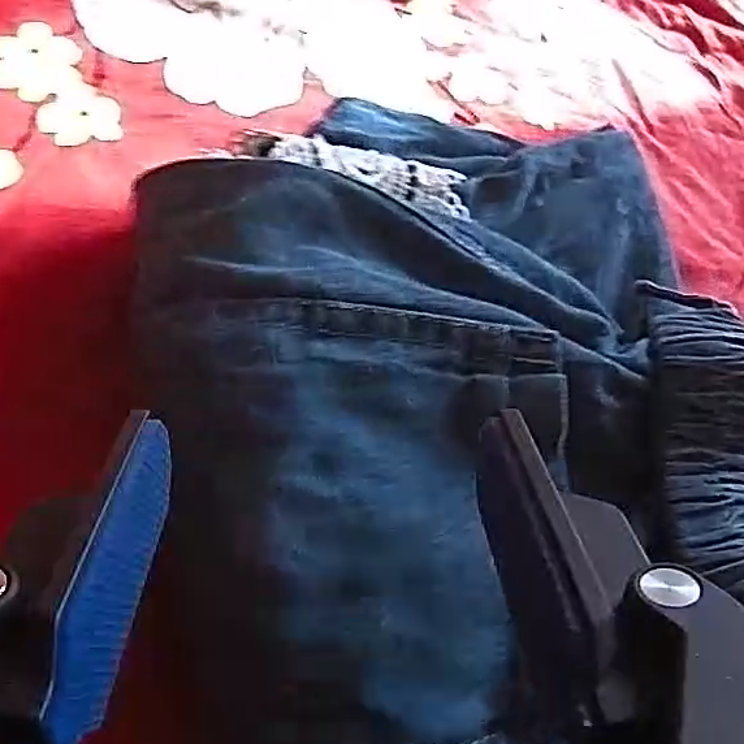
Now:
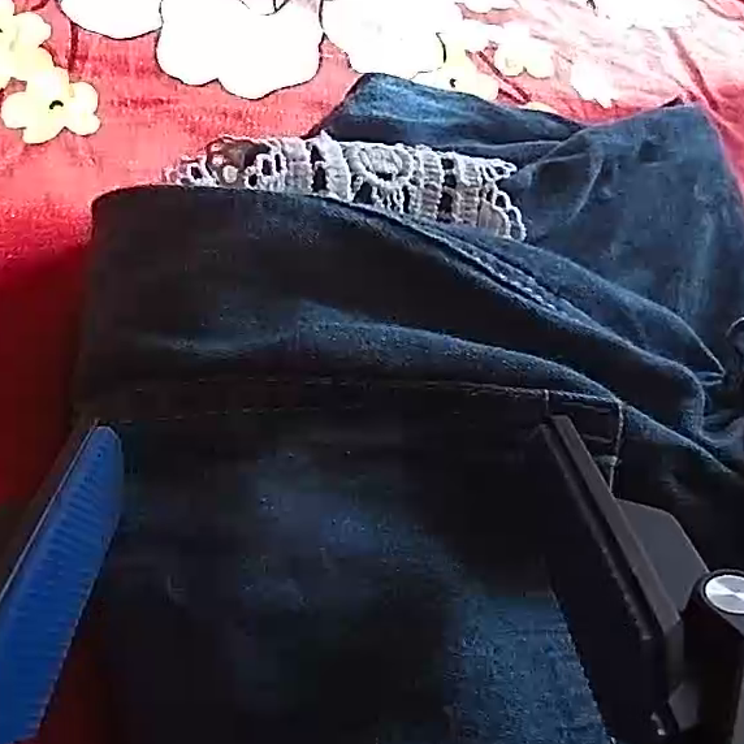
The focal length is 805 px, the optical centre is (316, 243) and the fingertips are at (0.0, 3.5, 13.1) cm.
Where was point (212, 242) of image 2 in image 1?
[253, 192]
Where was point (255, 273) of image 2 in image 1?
[286, 219]
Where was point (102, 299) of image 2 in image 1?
[151, 249]
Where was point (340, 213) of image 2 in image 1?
[346, 183]
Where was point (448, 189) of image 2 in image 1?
[411, 187]
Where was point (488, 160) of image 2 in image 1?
[441, 169]
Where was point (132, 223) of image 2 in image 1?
[177, 186]
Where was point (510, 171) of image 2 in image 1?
[459, 178]
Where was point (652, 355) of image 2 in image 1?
[572, 308]
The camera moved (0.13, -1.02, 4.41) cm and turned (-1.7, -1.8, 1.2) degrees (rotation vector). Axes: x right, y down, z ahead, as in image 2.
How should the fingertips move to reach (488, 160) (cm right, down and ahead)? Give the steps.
Same point in image 1: (441, 169)
Lens distortion: too large to triangulate
Estimated depth ≈ 17.7 cm
Right of the camera = (x − centre x) × depth / focal length = (488 − 316) × 17.7 / 805 = 3.8 cm
Down from the camera = (y − centre y) × depth / focal length = (160 − 243) × 17.7 / 805 = -1.8 cm
Offset = (right, down, depth) − fingertips = (3.8, -1.8, 17.7) − (0.0, 3.5, 13.1) = (3.8, -5.3, 4.6) cm
If I closed now, would that point be between the fingertips? no
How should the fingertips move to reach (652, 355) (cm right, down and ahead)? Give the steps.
Same point in image 1: (572, 308)
Lens distortion: too large to triangulate
Estimated depth ≈ 14.5 cm
Right of the camera ≈ 6.5 cm
Down from the camera ≈ 2.2 cm
Offset = (right, down, depth) − fingertips = (6.5, 2.2, 14.5) − (0.0, 3.5, 13.1) = (6.5, -1.3, 1.4) cm
If I closed now, would that point be between the fingertips? no
